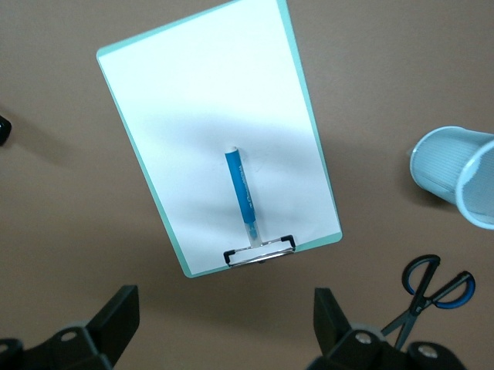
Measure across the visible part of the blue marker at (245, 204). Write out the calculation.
Real size ≈ 13.2 cm
Opposite edges: (230, 148), (257, 246)
Apparent size = √((257 − 230)² + (246 − 148)²) = 102 px
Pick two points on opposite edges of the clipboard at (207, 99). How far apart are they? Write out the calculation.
Real size ≈ 28.3 cm
Opposite edges: (188, 17), (244, 247)
Apparent size = √((244 − 188)² + (247 − 17)²) = 237 px
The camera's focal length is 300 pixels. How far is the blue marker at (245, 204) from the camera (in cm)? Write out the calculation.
Distance = focal length × real size / apparent size = 300 × 13.2 / 102 = 38.8 cm
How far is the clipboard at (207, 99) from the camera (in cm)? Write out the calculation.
Distance = focal length × real size / apparent size = 300 × 28.3 / 237 = 35.8 cm
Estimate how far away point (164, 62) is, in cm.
34.0
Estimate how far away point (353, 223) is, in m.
0.385
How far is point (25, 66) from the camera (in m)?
0.349
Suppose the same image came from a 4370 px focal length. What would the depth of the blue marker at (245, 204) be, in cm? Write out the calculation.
Distance = focal length × real size / apparent size = 4370 × 13.2 / 102 = 565.5 cm
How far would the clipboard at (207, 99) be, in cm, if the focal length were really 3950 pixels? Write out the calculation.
Distance = focal length × real size / apparent size = 3950 × 28.3 / 237 = 471.7 cm
